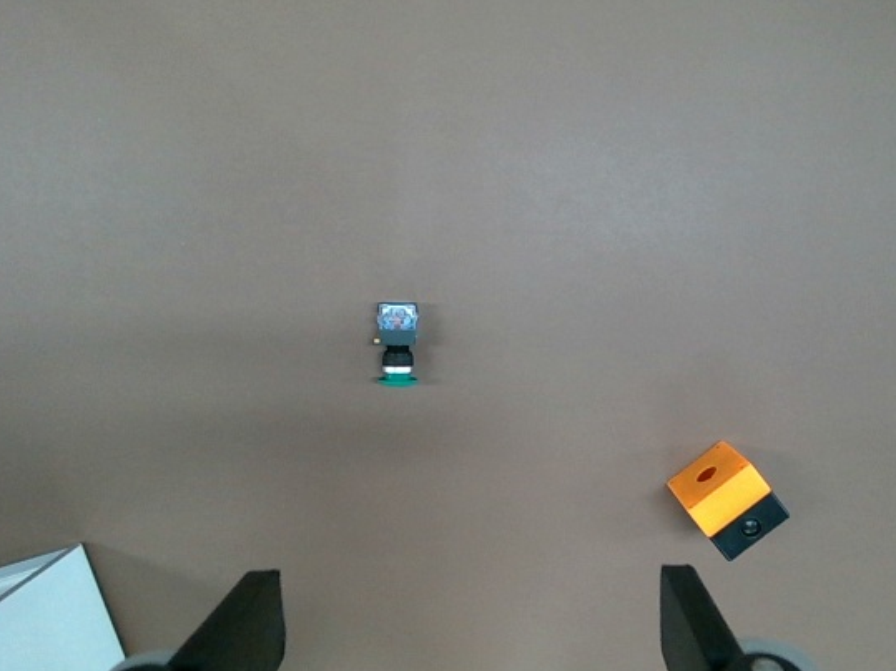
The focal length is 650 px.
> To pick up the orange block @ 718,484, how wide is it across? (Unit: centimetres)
7.0 cm
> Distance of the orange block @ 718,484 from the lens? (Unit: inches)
22.9 in
